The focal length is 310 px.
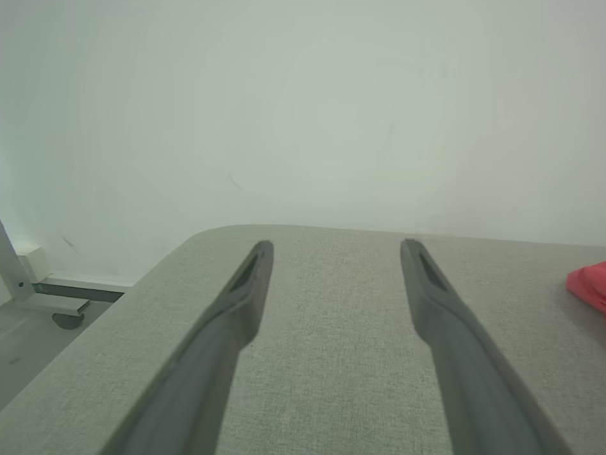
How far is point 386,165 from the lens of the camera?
0.605m

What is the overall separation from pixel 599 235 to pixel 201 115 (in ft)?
2.791

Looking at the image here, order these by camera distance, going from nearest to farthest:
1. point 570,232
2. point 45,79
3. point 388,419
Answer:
point 388,419
point 570,232
point 45,79

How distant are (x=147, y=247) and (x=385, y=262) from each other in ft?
2.043

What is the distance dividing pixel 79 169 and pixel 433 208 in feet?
2.590

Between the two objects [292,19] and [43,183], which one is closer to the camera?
[292,19]

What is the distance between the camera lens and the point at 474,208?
600 mm

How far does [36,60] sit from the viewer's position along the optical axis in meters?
0.668

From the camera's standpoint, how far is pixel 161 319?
1.086ft

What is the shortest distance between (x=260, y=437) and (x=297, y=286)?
165mm

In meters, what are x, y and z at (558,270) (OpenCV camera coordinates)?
(0.332, 0.055, 0.362)

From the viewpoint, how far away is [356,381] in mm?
241

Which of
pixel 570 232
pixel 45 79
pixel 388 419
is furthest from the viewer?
pixel 45 79

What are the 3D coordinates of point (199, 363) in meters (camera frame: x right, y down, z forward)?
(-0.022, 0.029, 0.067)

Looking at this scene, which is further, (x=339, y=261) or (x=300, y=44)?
(x=300, y=44)

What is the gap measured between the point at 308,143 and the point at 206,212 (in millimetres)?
279

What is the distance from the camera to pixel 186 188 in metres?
0.709

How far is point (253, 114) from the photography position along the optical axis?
24.47 inches

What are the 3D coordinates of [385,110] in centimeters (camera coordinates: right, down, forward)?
(15.5, -21.7, 57.0)

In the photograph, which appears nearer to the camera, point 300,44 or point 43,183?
point 300,44

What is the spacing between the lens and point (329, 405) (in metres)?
0.227

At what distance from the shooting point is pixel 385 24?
20.56 inches

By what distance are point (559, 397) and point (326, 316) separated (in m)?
0.205
